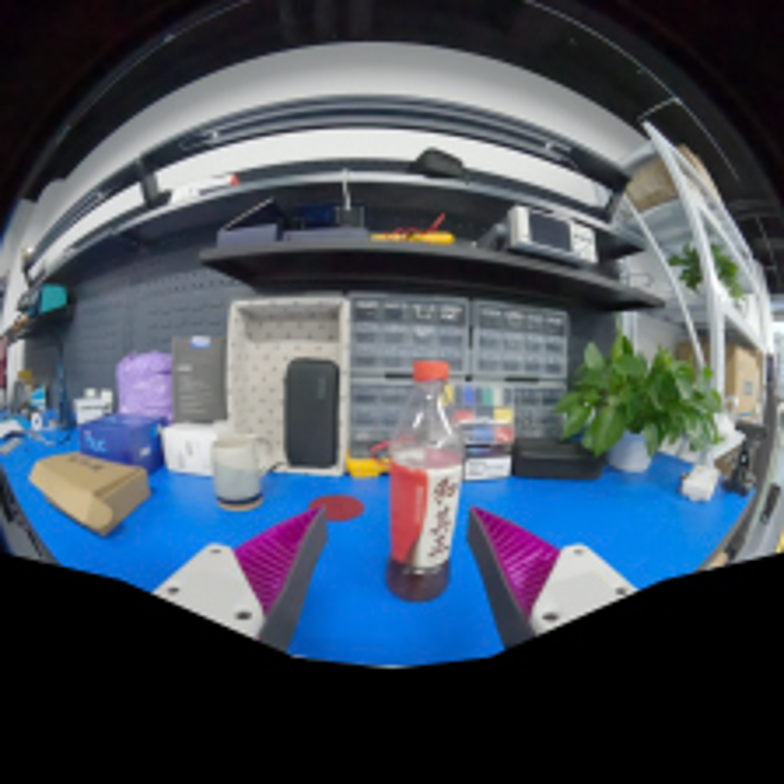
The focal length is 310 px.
Which way should I push the potted plant to get it closer to the dark speaker-like block at pixel (313,411): right or left, from the camera's view? Answer in JSON.
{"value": "left"}
If the image is turned a quarter turn counterclockwise, does the potted plant end up higher or lower than the dark speaker-like block at pixel (313,411)? Answer in JSON.
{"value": "higher"}
